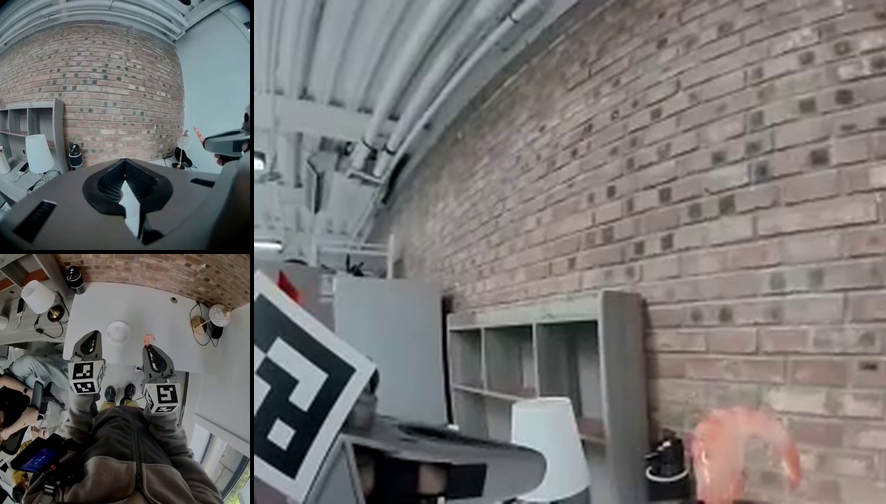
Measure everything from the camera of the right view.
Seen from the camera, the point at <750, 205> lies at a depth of 65.2 centimeters.
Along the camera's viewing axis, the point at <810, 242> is 53.7 centimeters out.
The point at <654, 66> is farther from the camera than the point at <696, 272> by 22.2 centimeters.
